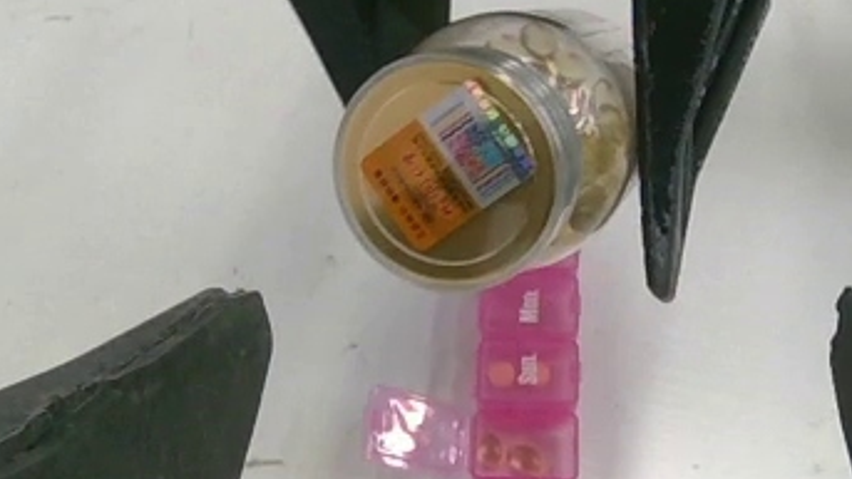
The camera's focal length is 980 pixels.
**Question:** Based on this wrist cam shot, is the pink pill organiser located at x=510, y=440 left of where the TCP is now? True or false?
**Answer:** true

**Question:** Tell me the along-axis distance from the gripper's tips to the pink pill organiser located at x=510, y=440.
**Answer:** 3.0 in

